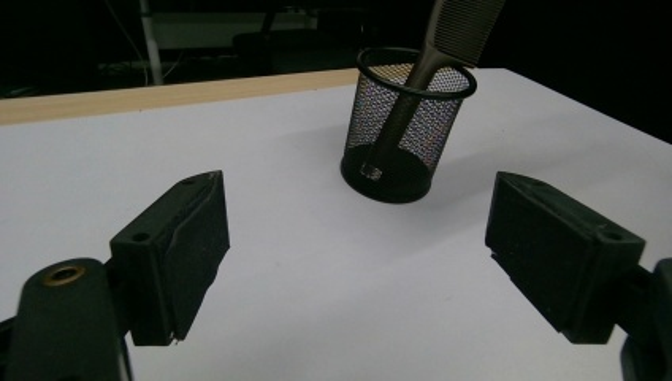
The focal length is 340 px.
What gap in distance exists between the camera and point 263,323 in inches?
7.38

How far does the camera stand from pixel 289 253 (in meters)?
0.228

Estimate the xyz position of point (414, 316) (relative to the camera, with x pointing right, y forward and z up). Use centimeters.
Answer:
(4.8, 20.4, -7.6)

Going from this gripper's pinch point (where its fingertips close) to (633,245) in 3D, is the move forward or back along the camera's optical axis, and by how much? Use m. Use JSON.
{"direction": "back", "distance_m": 0.046}

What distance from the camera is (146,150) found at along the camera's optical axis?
0.290 m

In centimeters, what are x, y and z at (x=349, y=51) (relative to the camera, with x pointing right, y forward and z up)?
(5.2, 118.3, 47.6)

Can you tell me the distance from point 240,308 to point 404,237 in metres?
0.126

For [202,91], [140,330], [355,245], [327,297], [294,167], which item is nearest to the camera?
[140,330]

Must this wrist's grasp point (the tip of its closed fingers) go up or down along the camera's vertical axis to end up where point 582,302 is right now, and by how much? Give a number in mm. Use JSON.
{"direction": "down", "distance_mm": 17}

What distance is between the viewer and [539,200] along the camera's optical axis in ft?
0.274

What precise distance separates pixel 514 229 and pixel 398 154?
0.171 meters

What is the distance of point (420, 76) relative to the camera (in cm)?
27.0

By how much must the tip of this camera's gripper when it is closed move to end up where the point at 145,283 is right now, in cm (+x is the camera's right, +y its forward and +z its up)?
(-4.8, -4.6, -1.2)

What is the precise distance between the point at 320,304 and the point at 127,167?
0.190 m

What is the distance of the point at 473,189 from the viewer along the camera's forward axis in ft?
1.028

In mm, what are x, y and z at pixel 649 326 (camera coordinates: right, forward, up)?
(58, 63, -25)

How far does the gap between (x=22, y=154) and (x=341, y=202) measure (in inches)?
9.79

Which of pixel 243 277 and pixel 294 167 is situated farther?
pixel 294 167

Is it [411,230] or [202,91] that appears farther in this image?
[202,91]

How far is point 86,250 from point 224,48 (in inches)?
68.13

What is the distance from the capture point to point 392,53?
277mm

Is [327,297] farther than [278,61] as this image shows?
No

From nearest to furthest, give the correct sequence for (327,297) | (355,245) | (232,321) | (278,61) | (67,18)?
1. (232,321)
2. (327,297)
3. (355,245)
4. (278,61)
5. (67,18)

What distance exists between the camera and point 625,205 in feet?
1.081

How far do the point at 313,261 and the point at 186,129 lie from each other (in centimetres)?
19.0

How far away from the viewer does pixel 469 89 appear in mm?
236

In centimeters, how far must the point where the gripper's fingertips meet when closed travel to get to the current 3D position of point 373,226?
14.9
